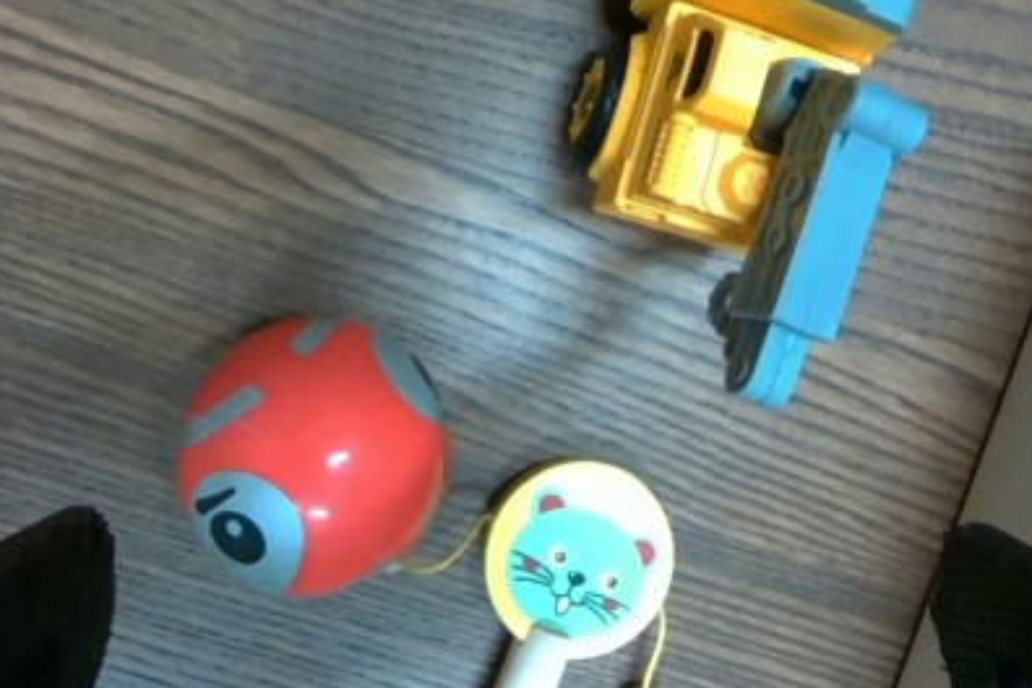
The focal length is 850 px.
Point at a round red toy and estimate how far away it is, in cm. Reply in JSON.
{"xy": [314, 433], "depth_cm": 16.2}
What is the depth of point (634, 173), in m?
0.185
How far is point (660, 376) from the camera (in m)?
0.231
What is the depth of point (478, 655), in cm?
22.3
